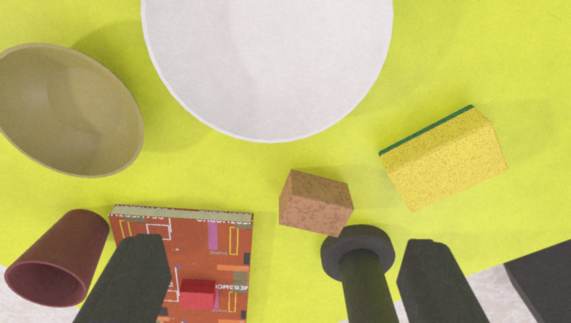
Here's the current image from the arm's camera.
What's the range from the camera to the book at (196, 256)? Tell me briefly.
Depth: 0.397 meters.

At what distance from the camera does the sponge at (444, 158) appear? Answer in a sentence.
I'd estimate 0.298 meters.

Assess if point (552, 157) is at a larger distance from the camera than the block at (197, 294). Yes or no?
No.

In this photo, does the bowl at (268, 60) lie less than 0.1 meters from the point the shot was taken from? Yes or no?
No.

